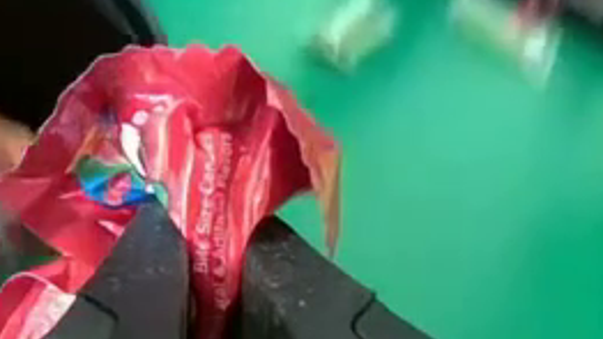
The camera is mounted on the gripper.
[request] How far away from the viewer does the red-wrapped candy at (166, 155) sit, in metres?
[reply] 0.103
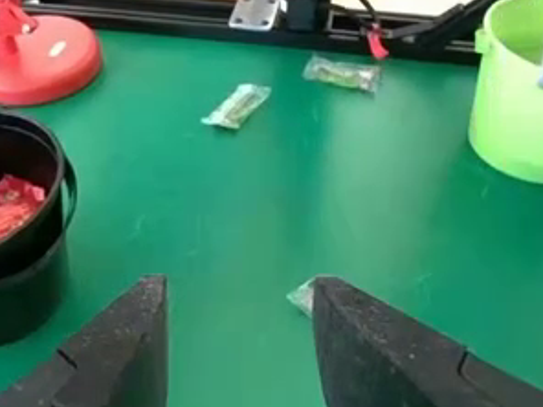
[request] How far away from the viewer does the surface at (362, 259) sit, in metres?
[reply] 0.482
